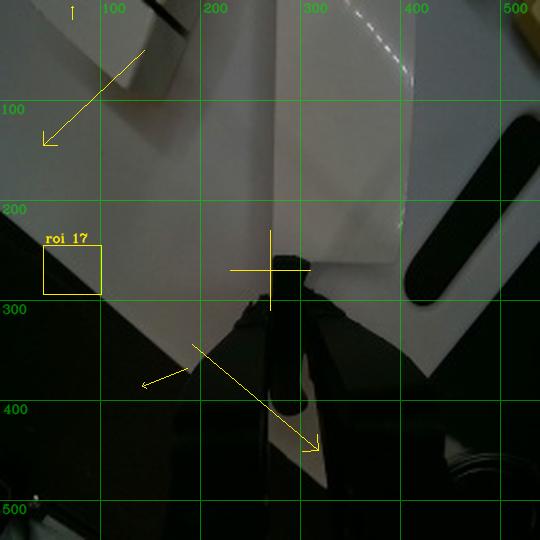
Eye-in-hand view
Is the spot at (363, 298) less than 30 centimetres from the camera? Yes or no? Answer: Yes
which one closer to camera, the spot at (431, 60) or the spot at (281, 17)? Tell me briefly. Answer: The spot at (281, 17) is closer to the camera.
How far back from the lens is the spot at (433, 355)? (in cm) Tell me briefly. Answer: Around 17.9 centimetres.
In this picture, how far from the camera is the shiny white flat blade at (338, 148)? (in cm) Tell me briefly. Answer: Roughly 13.4 centimetres from the viewpoint.
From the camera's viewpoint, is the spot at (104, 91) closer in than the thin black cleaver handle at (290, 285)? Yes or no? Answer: No
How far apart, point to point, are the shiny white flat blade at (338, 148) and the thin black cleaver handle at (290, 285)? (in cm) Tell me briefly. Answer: Around 4.6 centimetres.
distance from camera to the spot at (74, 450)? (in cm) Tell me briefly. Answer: Somewhere near 19.5 centimetres.
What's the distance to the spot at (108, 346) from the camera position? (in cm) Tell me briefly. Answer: Its depth is about 18.0 centimetres.
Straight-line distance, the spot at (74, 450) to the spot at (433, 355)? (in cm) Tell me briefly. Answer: It comes to 21.0 centimetres.
